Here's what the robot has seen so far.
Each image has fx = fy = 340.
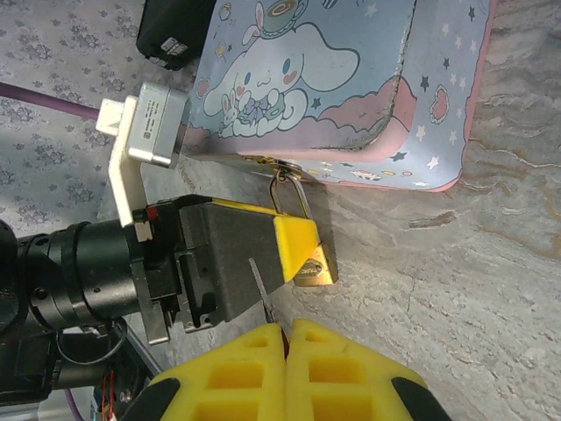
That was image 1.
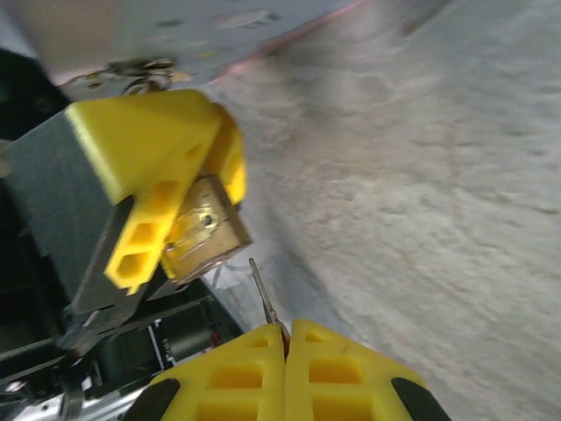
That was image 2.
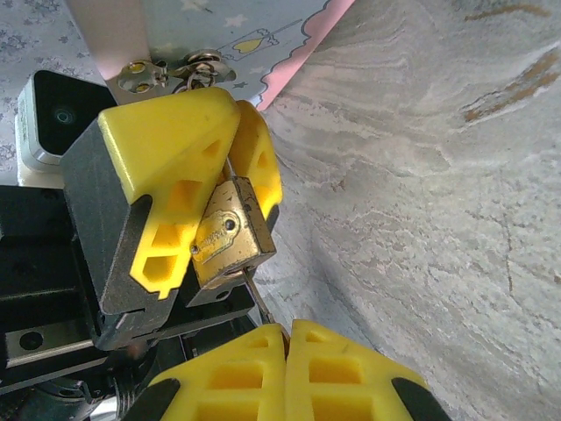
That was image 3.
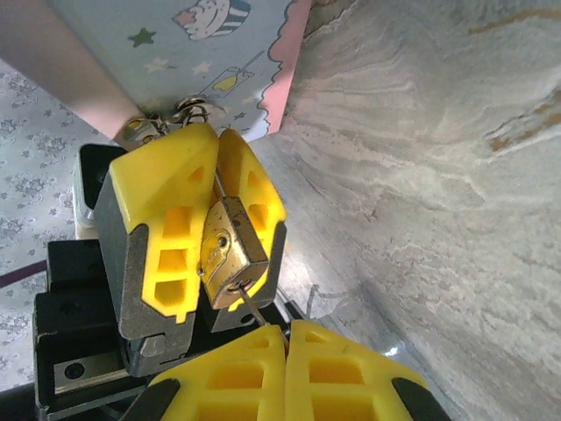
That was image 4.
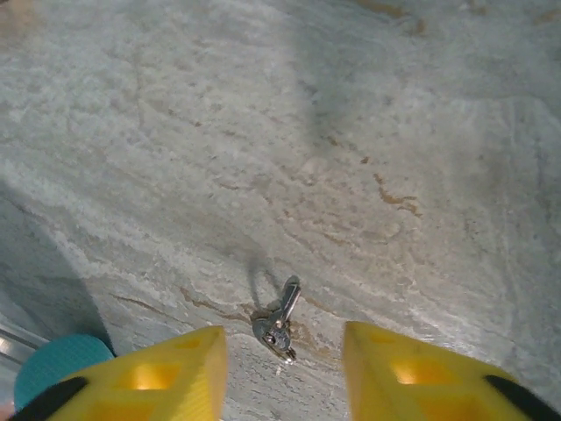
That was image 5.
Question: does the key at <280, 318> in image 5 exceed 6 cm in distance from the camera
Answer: Yes.

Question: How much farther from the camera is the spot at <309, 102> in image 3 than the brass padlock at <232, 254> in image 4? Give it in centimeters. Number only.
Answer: 6.2

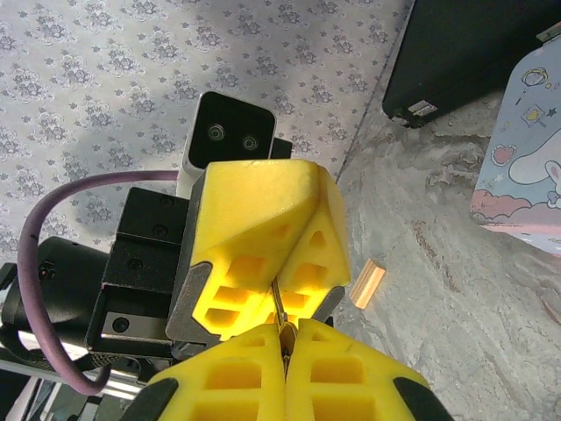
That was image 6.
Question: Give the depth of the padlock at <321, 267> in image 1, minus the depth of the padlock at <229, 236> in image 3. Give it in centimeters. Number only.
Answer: 11.9

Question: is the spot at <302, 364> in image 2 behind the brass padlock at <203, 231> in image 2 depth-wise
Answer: No.

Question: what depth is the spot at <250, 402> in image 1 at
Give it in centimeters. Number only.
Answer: 5.8

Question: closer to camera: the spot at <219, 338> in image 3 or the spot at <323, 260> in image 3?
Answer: spot at <323, 260> in image 3

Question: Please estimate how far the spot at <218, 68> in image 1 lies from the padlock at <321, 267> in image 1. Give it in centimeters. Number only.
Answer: 14.7

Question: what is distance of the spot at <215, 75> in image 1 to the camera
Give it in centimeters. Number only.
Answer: 23.2

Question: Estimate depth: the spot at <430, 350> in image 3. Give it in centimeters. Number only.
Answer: 12.1

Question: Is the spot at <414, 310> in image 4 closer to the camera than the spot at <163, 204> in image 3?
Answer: No.

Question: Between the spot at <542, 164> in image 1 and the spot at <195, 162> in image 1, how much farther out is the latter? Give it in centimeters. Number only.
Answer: 24.6

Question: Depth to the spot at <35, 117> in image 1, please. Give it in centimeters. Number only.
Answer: 59.5

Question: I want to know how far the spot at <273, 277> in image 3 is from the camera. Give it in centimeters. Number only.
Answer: 28.3

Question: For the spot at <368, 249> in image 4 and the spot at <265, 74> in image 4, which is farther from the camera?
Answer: spot at <368, 249> in image 4

